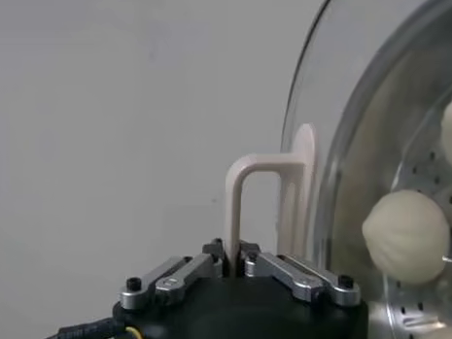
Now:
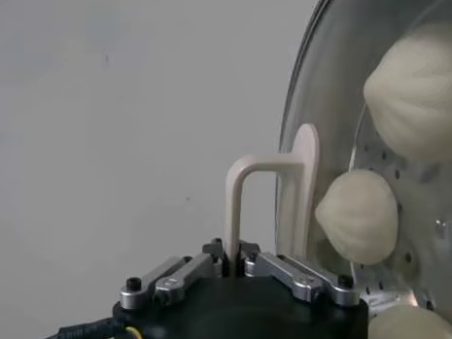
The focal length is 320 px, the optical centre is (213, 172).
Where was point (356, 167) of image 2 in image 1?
[400, 187]
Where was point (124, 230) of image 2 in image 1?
[146, 225]
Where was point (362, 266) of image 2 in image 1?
[398, 284]
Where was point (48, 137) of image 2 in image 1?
[82, 125]
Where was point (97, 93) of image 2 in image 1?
[137, 87]
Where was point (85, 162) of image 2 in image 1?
[115, 153]
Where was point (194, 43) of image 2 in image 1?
[238, 49]
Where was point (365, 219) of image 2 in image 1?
[416, 239]
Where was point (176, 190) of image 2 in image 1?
[202, 191]
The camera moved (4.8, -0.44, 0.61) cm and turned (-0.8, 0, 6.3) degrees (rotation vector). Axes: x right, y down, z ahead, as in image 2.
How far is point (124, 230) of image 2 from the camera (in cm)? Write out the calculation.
In image 1: (146, 225)
Lens distortion: small
Without the rotation = (146, 225) rotated by (0.8, 0, -6.3) degrees = (152, 227)
Disparity in x = 152 − 124 = 28 px
Pixels from centre = 152 − 213 = -61 px
Depth = (focal length × move right − pixels from centre × move ahead) / disparity = (320 × 4.8 − (-61) × 0.61) / 28 = (1536 − (-37.21)) / 28 = 1573.21 / 28 = 56.2 cm
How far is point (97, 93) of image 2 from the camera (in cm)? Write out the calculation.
In image 1: (137, 87)
Lens distortion: small
Without the rotation = (137, 87) rotated by (0.8, 0, -6.3) degrees = (128, 91)
Disparity in x = 128 − 97 = 31 px
Pixels from centre = 128 − 213 = -85 px
Depth = (focal length × move right − pixels from centre × move ahead) / disparity = (320 × 4.8 − (-85) × 0.61) / 31 = (1536 − (-51.85)) / 31 = 1587.85 / 31 = 51.2 cm
